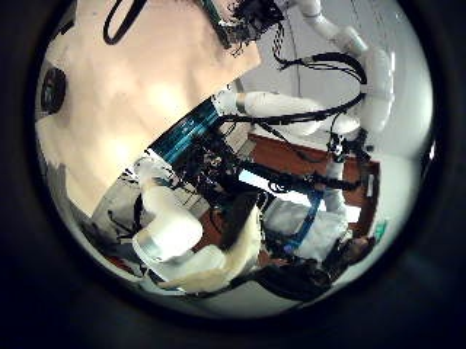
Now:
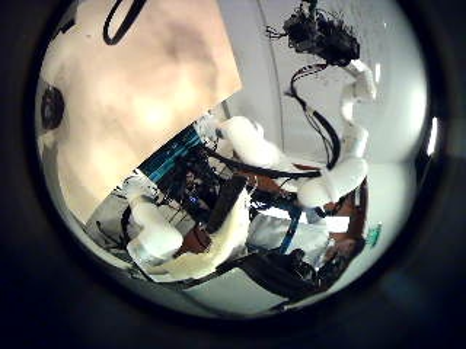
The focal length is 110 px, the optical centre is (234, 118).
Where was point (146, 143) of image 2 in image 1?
[158, 121]
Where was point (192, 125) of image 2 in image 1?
[210, 100]
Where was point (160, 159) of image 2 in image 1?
[175, 137]
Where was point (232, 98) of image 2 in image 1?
[245, 77]
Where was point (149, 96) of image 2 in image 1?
[161, 66]
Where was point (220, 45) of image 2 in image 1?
hidden
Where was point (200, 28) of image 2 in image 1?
out of view
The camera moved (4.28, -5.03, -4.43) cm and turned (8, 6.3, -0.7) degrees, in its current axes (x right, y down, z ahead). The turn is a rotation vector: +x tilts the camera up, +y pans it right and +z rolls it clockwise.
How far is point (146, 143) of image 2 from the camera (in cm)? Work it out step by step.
Same point in image 1: (158, 121)
Lens distortion: too large to triangulate
Estimated depth ≈ 32.2 cm
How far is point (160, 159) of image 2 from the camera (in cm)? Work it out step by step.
Same point in image 1: (175, 137)
Lens distortion: too large to triangulate
Estimated depth ≈ 40.6 cm
